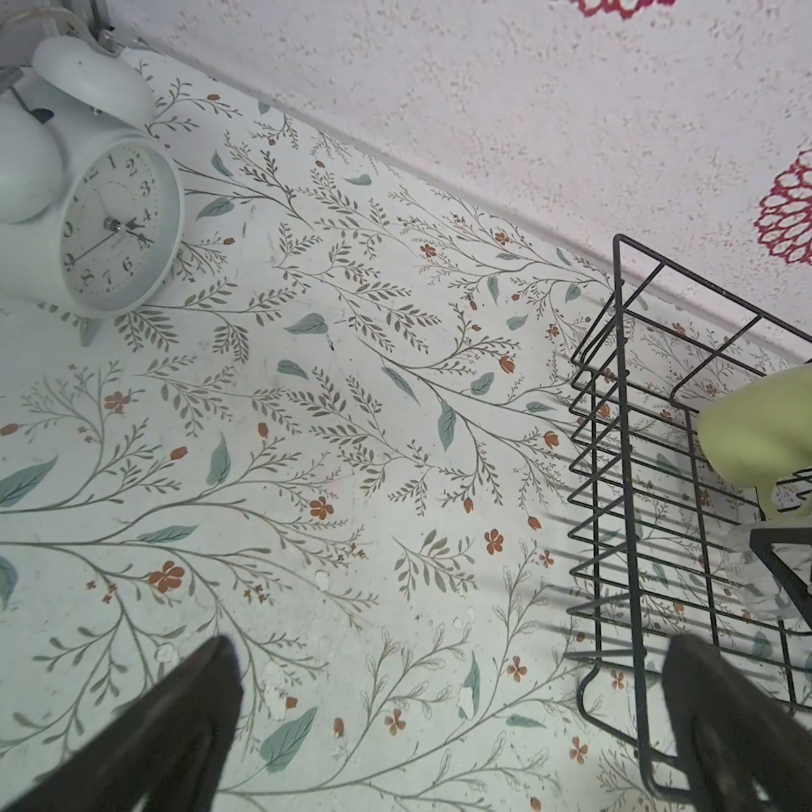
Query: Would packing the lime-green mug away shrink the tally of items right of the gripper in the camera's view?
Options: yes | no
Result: yes
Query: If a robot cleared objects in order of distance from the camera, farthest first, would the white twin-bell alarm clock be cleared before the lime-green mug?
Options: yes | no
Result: no
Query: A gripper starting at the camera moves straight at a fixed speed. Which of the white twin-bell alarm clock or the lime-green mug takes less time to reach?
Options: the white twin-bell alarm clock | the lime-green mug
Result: the white twin-bell alarm clock
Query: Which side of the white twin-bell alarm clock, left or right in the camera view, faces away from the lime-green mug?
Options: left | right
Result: left
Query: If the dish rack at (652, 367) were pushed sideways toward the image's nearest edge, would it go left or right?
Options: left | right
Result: right
